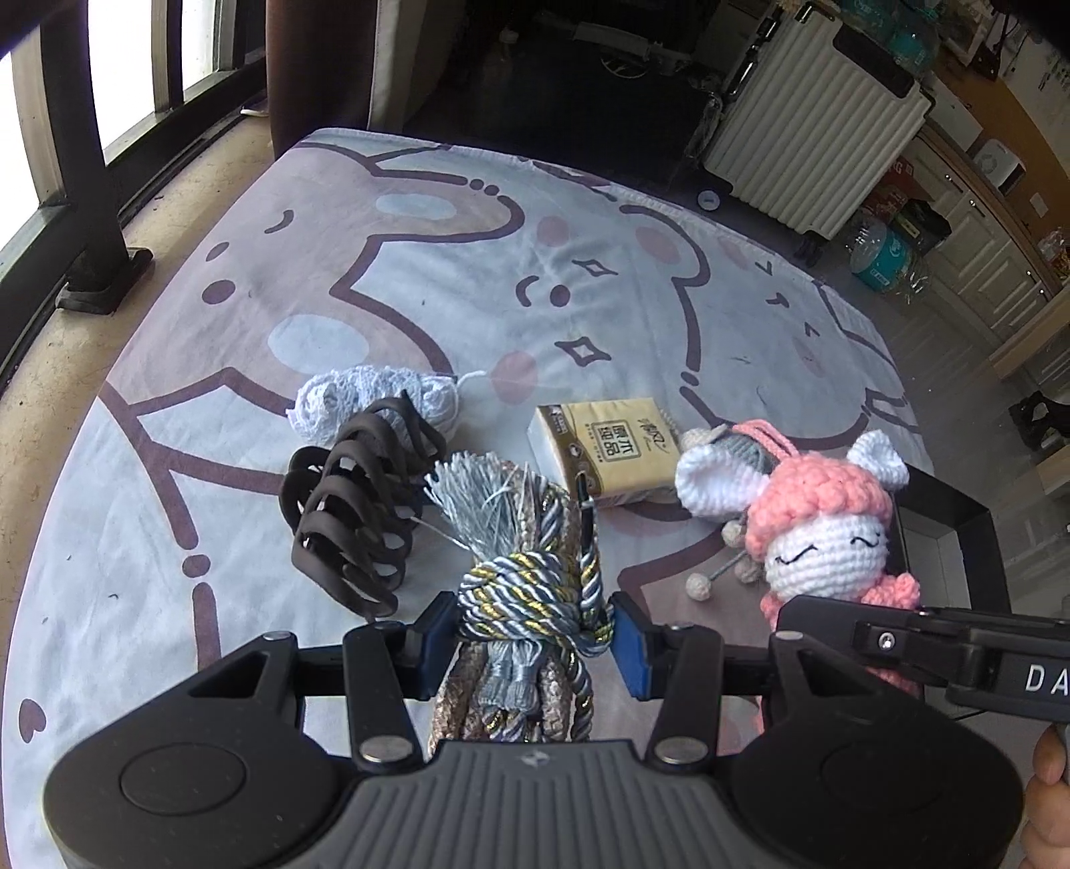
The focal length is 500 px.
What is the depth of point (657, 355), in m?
0.336
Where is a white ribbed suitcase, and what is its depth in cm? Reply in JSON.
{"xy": [808, 137], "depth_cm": 67.7}
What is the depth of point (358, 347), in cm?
27.1
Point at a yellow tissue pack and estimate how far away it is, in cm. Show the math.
Pixel: (622, 442)
Endpoints: (535, 458), (677, 448)
Apparent span = sqrt((677 - 535)**2 + (458 - 448)**2) = 142 px
True span ~ 7.8 cm
Depth = focal length * true span / apparent span = 500 * 7.8 / 142 = 27.5 cm
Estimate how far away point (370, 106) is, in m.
0.374
